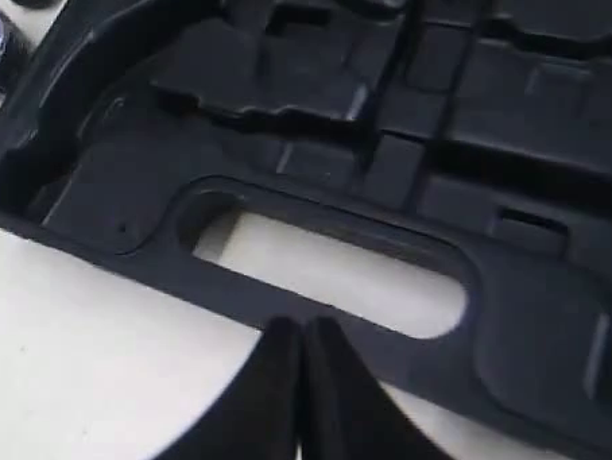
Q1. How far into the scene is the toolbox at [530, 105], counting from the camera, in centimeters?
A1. 21.0 centimeters

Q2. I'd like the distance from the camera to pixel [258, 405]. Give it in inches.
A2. 3.3 inches

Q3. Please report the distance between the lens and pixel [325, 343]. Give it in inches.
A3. 4.1 inches

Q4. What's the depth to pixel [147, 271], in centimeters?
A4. 21.3 centimeters

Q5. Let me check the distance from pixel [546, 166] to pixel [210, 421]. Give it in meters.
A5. 0.152 meters

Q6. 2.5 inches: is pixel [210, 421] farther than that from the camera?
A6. Yes

